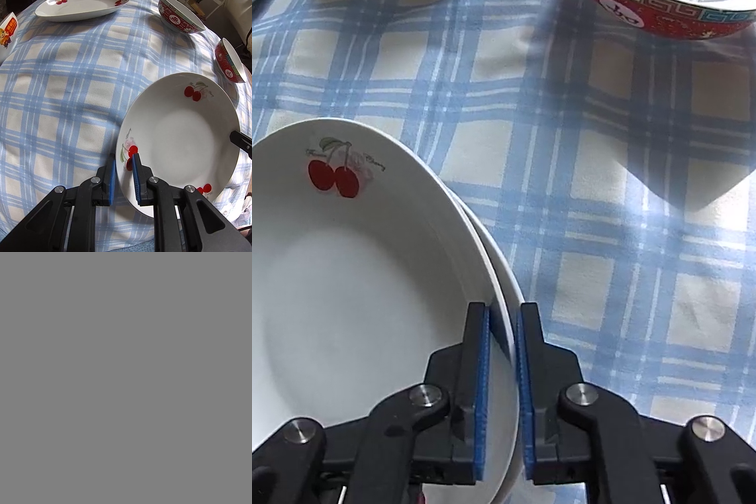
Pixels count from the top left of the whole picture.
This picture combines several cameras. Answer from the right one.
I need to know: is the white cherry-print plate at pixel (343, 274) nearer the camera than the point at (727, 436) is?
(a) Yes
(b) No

(b) No

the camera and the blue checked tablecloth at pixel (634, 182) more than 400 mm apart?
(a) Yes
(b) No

(b) No

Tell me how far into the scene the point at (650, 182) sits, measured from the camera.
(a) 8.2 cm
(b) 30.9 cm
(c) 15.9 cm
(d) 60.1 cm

(c) 15.9 cm

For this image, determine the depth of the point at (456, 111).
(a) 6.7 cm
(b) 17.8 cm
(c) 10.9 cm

(b) 17.8 cm

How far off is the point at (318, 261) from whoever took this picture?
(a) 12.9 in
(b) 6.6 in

(b) 6.6 in

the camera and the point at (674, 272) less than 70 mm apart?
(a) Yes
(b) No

(b) No

